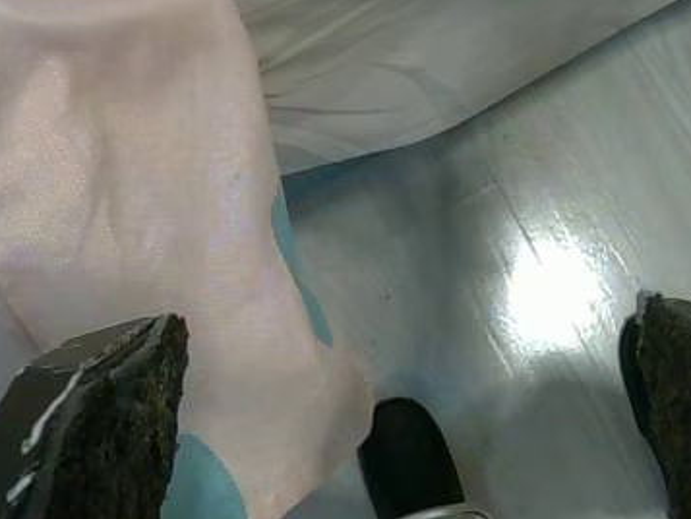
Straight-line distance, point x=571, y=150 to point x=53, y=277? I need it in inches. Roughly is fine.
Best guess: 23 inches.
Checking: how far is point x=403, y=277 from my camera right now? I need it in inches. Roughly is fine.
I'd say 25 inches.
Which of the two, point x=35, y=24 or point x=328, y=459, is further from the camera?
It would be point x=328, y=459.
